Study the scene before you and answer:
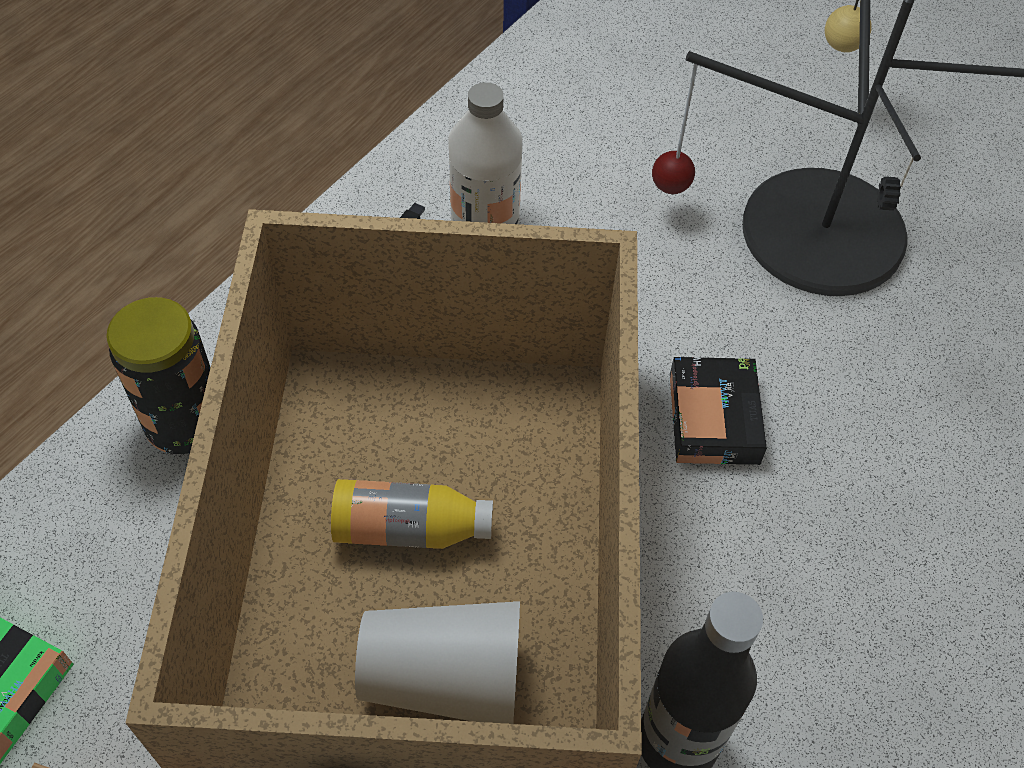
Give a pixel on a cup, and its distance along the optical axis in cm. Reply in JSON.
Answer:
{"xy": [441, 660], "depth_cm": 79.3}

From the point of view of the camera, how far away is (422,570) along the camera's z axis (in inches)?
36.04

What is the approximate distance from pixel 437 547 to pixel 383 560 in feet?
0.157

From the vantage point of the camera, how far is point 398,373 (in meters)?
1.019

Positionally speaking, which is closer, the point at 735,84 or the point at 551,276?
the point at 551,276

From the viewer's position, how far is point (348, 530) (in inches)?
35.17

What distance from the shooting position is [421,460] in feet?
3.185

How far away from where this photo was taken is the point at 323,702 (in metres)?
0.855

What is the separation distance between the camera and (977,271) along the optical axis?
1102 millimetres

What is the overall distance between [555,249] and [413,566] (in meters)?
0.272

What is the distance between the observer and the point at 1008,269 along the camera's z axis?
1.105 meters

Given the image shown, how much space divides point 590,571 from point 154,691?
35.9 cm

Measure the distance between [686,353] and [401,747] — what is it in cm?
48.3

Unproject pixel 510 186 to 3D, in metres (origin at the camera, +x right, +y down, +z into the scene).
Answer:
(-0.001, -0.175, 1.033)

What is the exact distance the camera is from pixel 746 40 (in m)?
1.278

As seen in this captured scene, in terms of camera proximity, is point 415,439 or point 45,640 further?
point 415,439

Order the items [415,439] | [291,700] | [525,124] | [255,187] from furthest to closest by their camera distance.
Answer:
[255,187]
[525,124]
[415,439]
[291,700]

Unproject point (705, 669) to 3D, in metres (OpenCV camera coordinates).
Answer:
(0.115, 0.170, 0.693)
